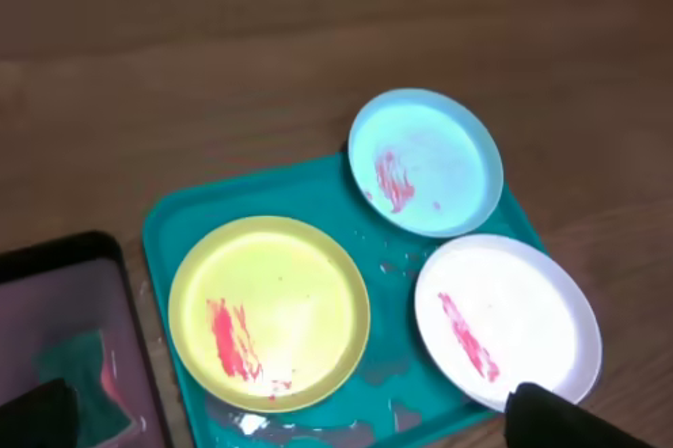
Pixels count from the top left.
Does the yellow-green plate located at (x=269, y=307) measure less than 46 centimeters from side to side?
Yep
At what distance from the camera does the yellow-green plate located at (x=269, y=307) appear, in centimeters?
42.8
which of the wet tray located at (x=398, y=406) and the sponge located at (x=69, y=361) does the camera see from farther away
wet tray
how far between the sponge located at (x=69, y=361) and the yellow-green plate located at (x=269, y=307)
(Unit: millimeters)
177
